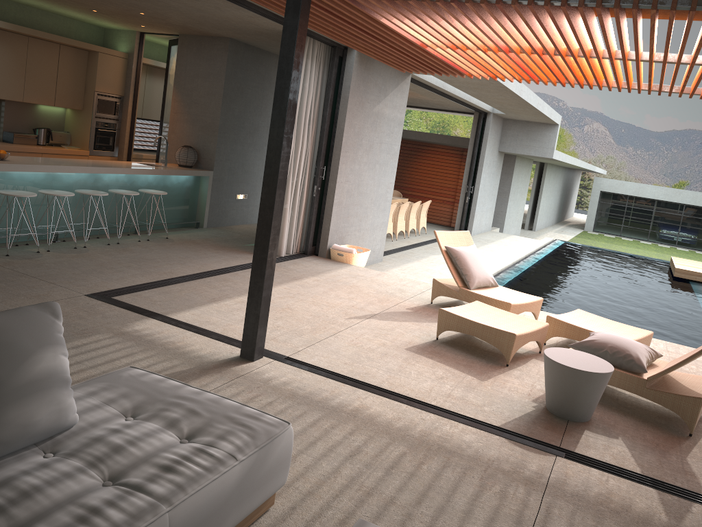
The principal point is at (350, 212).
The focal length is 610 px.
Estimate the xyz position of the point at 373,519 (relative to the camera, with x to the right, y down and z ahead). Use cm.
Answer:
(10, 138, 272)

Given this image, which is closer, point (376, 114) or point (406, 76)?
point (376, 114)

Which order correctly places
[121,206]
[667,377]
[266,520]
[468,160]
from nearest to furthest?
[266,520]
[667,377]
[121,206]
[468,160]

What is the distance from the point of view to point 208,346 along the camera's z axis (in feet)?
14.8

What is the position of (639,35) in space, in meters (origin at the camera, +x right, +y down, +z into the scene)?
(2.29, -1.41, 4.81)

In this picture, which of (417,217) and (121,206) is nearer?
(121,206)

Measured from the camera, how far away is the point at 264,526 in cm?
256

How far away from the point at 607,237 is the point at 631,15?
26.6m

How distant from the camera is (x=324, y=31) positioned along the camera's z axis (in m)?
6.36

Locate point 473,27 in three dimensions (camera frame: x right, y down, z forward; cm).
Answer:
(108, -162, 532)

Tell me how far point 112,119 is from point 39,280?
5.17 meters

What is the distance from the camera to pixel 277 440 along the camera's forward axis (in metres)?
2.55

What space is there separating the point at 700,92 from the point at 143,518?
740cm

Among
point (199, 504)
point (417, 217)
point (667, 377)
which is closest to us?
point (199, 504)

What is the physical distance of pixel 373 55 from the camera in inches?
305

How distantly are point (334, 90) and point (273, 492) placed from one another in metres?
6.47

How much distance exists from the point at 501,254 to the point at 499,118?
15.3ft

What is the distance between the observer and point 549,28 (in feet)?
16.1

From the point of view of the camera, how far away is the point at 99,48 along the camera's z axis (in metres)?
9.57

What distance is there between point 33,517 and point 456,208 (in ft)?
63.9

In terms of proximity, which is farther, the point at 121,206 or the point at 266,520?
the point at 121,206

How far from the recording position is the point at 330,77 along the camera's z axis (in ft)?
27.2

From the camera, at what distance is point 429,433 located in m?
3.64
